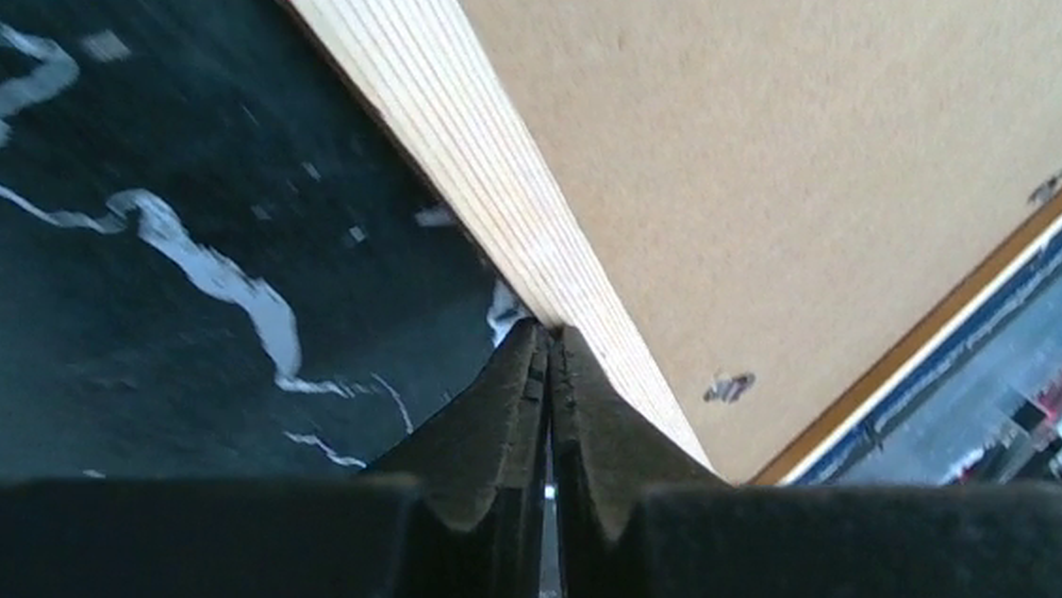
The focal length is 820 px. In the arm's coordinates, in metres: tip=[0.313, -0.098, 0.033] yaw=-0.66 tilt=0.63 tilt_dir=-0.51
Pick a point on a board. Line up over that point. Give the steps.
Board: at (753, 29)
Going straight down, the gripper lands at: (494, 276)
Gap right in the picture ≈ 0.057 m
Gap up in the picture ≈ 0.037 m
Picture right, in the arm's axes = (cos(yaw), sin(yaw)) = (cos(-0.66), sin(-0.66)) = (0.790, -0.613)
Picture up, in the arm's axes = (-sin(yaw), cos(yaw)) = (0.613, 0.790)
Move = gap right × picture right + gap up × picture up = 0.057 × (0.790, -0.613) + 0.037 × (0.613, 0.790) = (0.068, -0.006) m
New position = tip + move = (0.313, -0.098) + (0.068, -0.006) = (0.381, -0.104) m
Distance to move = √(0.068² + (-0.006)²) = 0.068 m
Lined up before the move (within 0.02 m)? 0.068 ≥ 0.02, so no
